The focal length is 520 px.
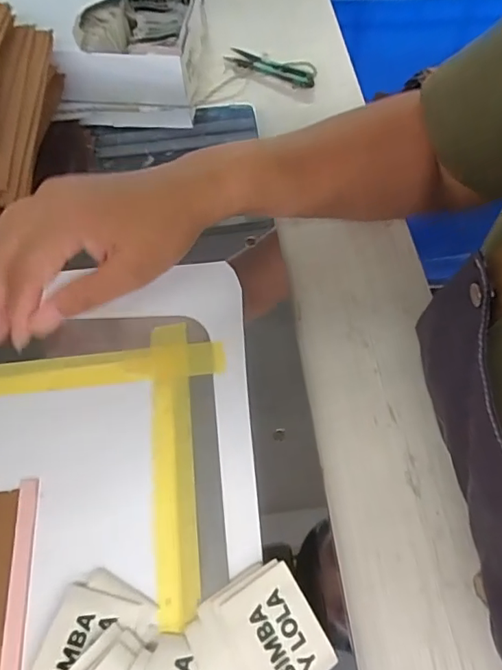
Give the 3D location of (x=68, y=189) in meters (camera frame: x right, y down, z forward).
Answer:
(-0.105, -0.085, 0.306)

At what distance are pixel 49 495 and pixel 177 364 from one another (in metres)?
0.110

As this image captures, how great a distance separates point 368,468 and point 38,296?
0.229 metres

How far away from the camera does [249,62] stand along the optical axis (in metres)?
0.531

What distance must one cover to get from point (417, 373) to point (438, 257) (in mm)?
374

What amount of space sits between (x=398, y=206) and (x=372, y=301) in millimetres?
82

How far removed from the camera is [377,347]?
15.01 inches

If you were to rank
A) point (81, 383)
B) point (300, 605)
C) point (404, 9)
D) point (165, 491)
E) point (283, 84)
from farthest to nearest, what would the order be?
point (404, 9) > point (283, 84) > point (81, 383) > point (165, 491) > point (300, 605)

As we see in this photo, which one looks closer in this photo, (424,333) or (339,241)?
(424,333)

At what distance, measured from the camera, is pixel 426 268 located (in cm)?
69.7

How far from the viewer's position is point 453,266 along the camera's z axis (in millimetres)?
691

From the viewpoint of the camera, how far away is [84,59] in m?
0.478

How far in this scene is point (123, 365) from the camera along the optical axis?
1.194 ft

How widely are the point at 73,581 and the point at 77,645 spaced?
32 mm

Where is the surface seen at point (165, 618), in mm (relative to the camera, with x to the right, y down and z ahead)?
(-45, 153, 289)

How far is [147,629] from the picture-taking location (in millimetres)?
285

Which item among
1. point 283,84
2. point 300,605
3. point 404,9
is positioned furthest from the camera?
point 404,9

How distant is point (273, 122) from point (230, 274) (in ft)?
0.710

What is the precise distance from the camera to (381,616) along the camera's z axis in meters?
0.301

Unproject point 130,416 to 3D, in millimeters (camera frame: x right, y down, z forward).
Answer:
(-78, 53, 350)

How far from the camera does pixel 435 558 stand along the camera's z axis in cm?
31.1

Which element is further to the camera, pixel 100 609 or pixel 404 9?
pixel 404 9

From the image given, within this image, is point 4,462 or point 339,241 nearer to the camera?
point 4,462
